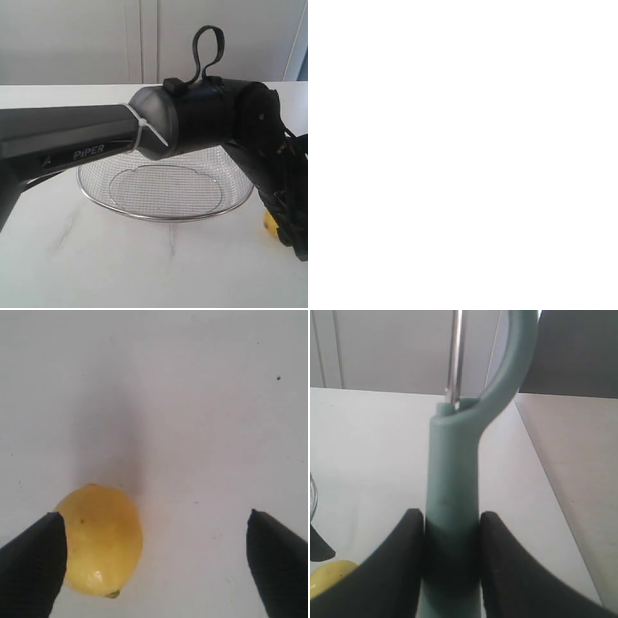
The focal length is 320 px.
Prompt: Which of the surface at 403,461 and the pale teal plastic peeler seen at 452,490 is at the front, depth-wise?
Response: The pale teal plastic peeler seen at 452,490

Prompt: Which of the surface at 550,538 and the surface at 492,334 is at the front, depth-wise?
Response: The surface at 550,538

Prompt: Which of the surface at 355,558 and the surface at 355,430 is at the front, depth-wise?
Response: The surface at 355,558

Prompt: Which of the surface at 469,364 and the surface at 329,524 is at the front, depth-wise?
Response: The surface at 329,524

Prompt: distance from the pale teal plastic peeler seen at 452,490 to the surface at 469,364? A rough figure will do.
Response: Roughly 1.10 m

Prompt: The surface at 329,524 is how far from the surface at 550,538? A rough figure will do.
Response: Roughly 0.33 m

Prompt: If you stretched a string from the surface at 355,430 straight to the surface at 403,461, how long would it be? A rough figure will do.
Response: Roughly 0.13 m

